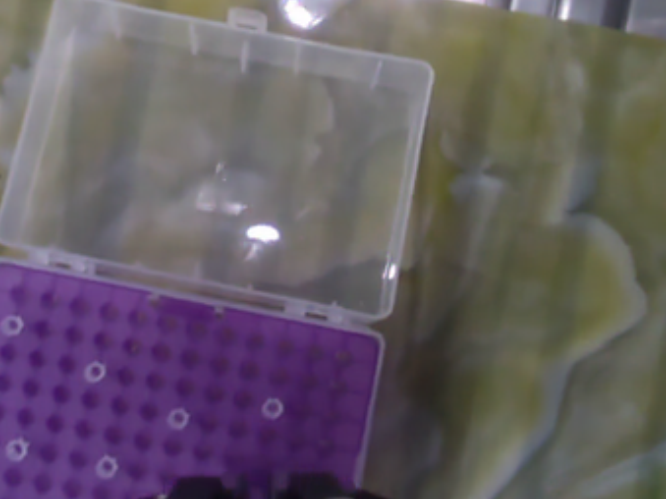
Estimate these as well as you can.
[request] Give me the range from the camera to point <22, 307>.
[reply] Roughly 10.2 inches.
[request] From point <657, 321>, how far is point <79, 248>?
[reply] Roughly 7.9 inches.
[request] Is point <608, 289> less than 5 inches out from the lens?
[reply] No.
[request] If I'm looking through this camera, how far away is point <566, 166>?
[reply] Roughly 12.4 inches.
[request] Could you estimate how far point <657, 321> is from the camera?
[reply] Roughly 12.4 inches.
[request] How far does point <42, 61> sit from point <22, 307>?
[reply] Roughly 3.8 inches.
[request] Can you measure point <566, 166> to point <85, 221>?
[reply] Roughly 6.6 inches.
[request] Quick one: depth of point <79, 248>?
[reply] Roughly 12.0 inches.
